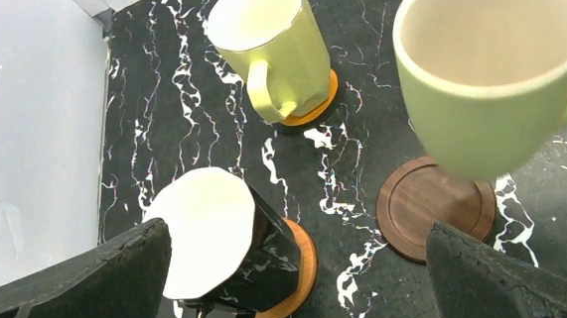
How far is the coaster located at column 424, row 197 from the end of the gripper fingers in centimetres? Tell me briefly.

Roughly 21 cm.

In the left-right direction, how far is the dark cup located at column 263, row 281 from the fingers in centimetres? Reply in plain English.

For the dark cup located at column 263, row 281: 2 cm left.

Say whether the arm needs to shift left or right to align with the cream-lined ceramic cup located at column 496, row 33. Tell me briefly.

From what I can see, right.

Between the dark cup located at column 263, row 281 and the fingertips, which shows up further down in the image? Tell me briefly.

The dark cup located at column 263, row 281 is further down in the image.

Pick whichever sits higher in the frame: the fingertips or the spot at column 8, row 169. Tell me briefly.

The spot at column 8, row 169 is higher in the frame.

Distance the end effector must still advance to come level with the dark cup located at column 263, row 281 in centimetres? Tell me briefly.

Around 4 cm forward.

